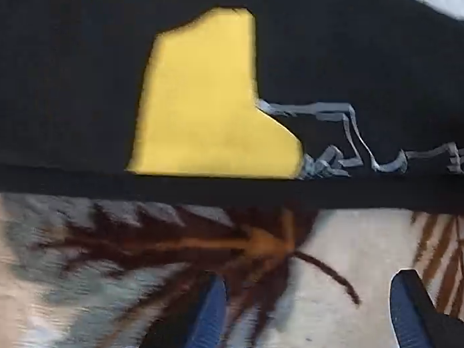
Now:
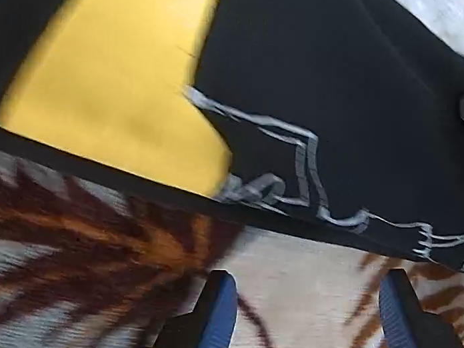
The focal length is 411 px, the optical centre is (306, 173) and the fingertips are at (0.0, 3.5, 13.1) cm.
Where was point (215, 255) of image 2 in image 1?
[301, 239]
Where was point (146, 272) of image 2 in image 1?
[255, 263]
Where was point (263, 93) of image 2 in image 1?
[308, 87]
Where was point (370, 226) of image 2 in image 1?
[409, 164]
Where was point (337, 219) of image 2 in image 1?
[385, 165]
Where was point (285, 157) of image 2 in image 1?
[337, 131]
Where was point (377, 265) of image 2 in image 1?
[424, 216]
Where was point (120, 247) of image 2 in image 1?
[230, 249]
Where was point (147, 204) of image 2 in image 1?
[243, 211]
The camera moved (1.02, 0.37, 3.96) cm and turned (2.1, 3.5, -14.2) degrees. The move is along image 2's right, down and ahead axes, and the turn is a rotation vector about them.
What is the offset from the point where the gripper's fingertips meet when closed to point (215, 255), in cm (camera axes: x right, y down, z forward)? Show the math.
Match in image 1: (301, 239)
Lens distortion: small
Corrected for the turn = (301, 239) rotated by (-2.1, -3.5, 14.2) degrees = (258, 248)
Shift in x = 258 - 215 = 43 px
Pixels from centre = 258 - 306 = -48 px
Depth = (focal length · move right - pixels from centre · move ahead) / shift = (411 · 1.02 - (-48) · 3.96) / 43 = (419.22 - (-190.08)) / 43 = 609.3 / 43 = 14.2 cm
Right of the camera = (x - centre x) · depth / focal length = (215 - 306) · 14.2 / 411 = -3.1 cm
Down from the camera = (y - centre y) · depth / focal length = (255 - 173) · 14.2 / 411 = 2.8 cm
Offset = (right, down, depth) - fingertips = (-3.1, 2.8, 14.2) - (0.0, 3.5, 13.1) = (-3.1, -0.7, 1.1) cm
Between the fingers? maybe
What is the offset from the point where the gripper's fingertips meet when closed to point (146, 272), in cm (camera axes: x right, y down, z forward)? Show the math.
Match in image 1: (255, 263)
Lens distortion: too large to triangulate
Depth by eye ≈ 11.8 cm
Right of the camera ≈ -5.0 cm
Down from the camera ≈ 3.1 cm
Offset = (right, down, depth) - fingertips = (-5.0, 3.1, 11.8) - (0.0, 3.5, 13.1) = (-5.0, -0.4, -1.3) cm
Between the fingers? maybe
